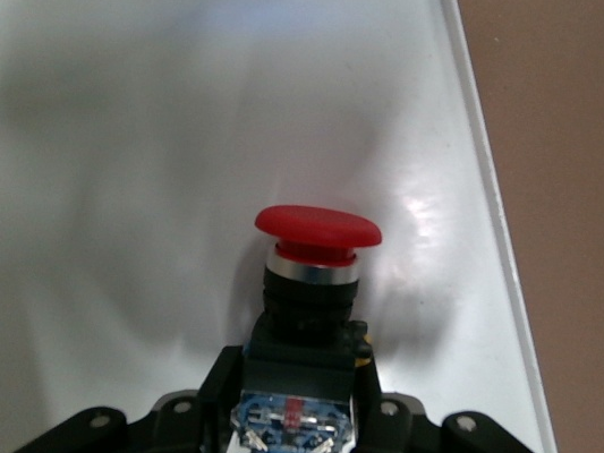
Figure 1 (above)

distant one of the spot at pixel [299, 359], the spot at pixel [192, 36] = spot at pixel [192, 36]
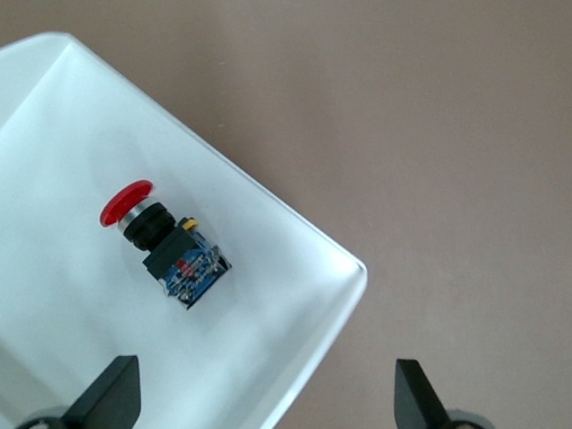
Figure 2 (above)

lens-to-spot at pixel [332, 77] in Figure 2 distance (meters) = 0.42
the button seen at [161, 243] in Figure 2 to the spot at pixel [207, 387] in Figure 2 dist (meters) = 0.10
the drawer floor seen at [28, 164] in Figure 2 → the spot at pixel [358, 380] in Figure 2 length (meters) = 0.33
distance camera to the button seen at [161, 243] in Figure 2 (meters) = 0.26
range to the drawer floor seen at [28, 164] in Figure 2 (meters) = 0.30
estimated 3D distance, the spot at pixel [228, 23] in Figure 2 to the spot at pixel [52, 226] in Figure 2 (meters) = 0.26
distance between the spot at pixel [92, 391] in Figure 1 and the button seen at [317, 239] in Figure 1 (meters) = 0.11
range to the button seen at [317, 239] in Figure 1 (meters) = 0.13
